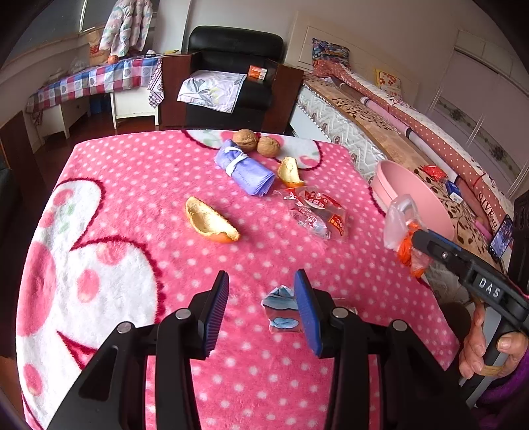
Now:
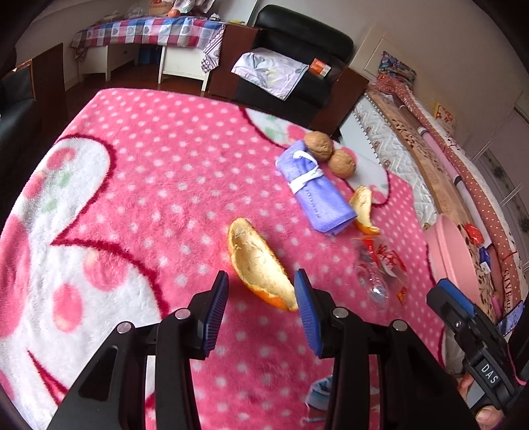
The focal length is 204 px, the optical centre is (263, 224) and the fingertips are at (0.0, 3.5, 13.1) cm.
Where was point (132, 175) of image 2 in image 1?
[118, 194]
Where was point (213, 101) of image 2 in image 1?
[162, 131]
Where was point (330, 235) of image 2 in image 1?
[262, 195]
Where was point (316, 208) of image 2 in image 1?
[245, 179]
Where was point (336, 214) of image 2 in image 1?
[259, 178]
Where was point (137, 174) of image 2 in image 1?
[122, 192]
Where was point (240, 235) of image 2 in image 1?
[193, 207]
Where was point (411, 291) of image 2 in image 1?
[359, 224]
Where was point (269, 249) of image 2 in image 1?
[215, 211]
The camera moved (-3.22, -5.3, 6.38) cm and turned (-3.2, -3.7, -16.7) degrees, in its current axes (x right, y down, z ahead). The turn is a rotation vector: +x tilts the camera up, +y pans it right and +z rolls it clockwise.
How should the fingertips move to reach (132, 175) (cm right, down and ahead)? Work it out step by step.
Match in image 1: (118, 194)
Lens distortion: too large to triangulate
Depth by eye ≈ 13.9 cm
Right of the camera ≈ -10.7 cm
Down from the camera ≈ -4.0 cm
From the fingertips = (right, down, depth) − fingertips = (-10.7, -4.0, 13.9) − (0.0, 3.5, 13.1) = (-10.7, -7.5, 0.8) cm
Between the fingers? no
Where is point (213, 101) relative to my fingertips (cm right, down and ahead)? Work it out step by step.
Match in image 1: (162, 131)
Lens distortion: too large to triangulate
Depth by eye ≈ 20.8 cm
Right of the camera ≈ -5.9 cm
Down from the camera ≈ -14.8 cm
From the fingertips = (right, down, depth) − fingertips = (-5.9, -14.8, 20.8) − (0.0, 3.5, 13.1) = (-5.9, -18.3, 7.7) cm
Between the fingers? no
